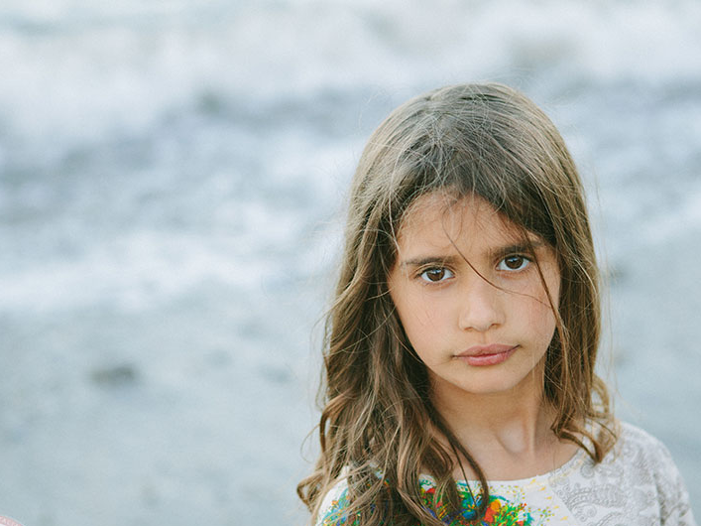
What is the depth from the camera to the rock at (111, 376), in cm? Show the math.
Edges: (90, 379), (138, 372)
Actual size across the line of sight ~ 17.2 cm
Size in the image = sqrt((138 - 90)**2 + (379 - 372)**2) = 49 px
Focal length ~ 980 px
Depth = focal length * actual size / size in the image = 980 * 17.2 / 49 = 344.0 cm
